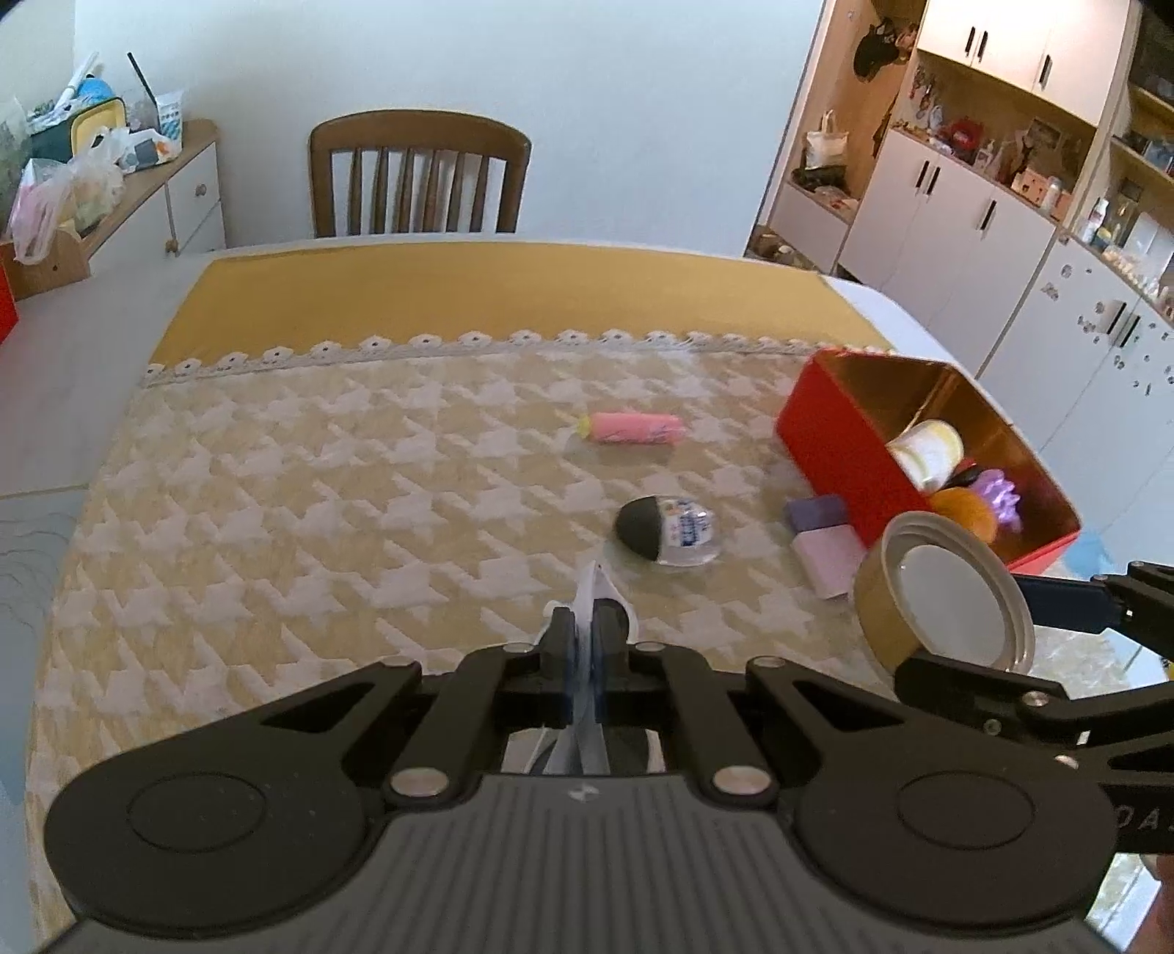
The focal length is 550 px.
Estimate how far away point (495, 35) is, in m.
0.792
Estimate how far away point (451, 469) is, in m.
0.288
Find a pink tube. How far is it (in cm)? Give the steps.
Position in the image: (635, 428)
Edge pixels: (578, 428), (684, 428)
Apparent size = 684 − 578 = 106 px
Real size ≈ 6.4 cm
Depth = focal length × real size / apparent size = 550 × 6.4 / 106 = 33.2 cm
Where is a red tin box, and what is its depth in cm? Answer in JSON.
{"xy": [830, 456], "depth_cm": 31.6}
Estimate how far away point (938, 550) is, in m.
0.171
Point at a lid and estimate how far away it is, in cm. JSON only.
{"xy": [947, 595], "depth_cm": 15.8}
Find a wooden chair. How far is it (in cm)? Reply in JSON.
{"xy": [420, 131], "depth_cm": 85.1}
